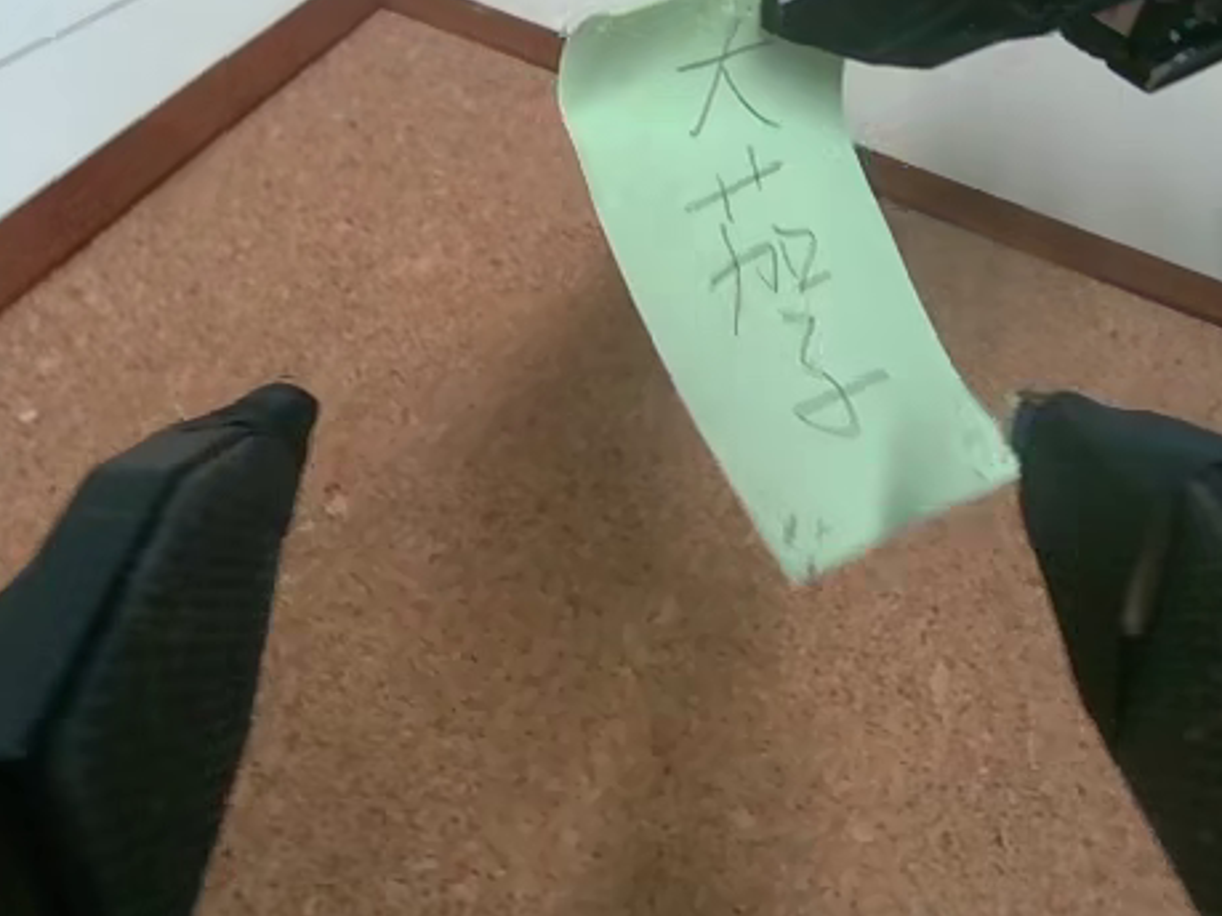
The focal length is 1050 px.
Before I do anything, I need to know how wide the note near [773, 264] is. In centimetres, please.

3.5 centimetres.

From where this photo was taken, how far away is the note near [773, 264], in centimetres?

13.4 centimetres.

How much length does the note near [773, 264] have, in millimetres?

76 millimetres.

